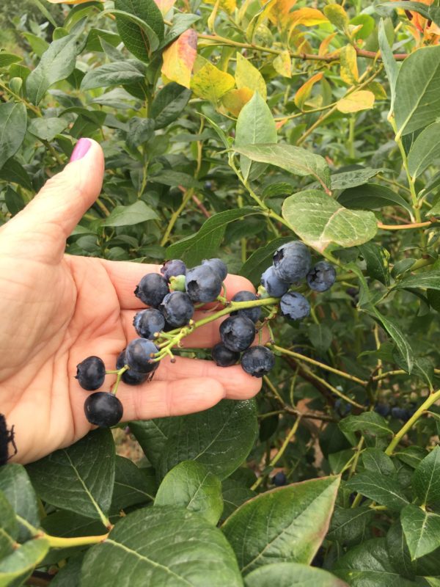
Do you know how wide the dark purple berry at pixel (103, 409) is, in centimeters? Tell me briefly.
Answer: It's about 1.6 cm across.
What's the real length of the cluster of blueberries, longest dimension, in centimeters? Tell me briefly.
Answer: I make the cluster of blueberries about 12.6 cm.
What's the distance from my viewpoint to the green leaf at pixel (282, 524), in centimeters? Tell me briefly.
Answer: It's 27.1 cm away.
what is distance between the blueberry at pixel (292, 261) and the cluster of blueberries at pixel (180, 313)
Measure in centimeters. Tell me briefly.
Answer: approx 5.5 cm
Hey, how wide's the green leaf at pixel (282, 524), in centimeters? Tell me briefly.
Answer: Close to 3.0 cm.
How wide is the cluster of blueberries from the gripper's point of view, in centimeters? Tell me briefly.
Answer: Maybe 6.4 cm.
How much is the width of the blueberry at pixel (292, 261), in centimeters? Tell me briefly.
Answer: 1.9 cm wide.
